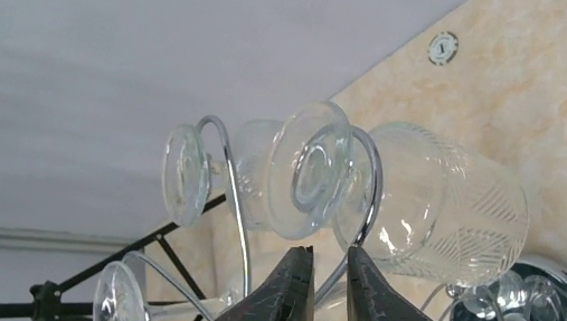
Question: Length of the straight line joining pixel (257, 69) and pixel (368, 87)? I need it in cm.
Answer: Around 14.7 centimetres, point to point.

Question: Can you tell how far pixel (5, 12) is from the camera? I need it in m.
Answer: I'd say 0.506 metres.

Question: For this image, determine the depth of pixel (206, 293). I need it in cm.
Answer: Pixel (206, 293) sits about 84.1 centimetres away.

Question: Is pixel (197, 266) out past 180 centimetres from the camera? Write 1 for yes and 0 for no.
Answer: 0

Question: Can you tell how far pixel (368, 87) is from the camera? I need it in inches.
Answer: Around 25.3 inches.

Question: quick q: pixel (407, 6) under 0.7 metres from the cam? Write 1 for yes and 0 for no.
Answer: 1

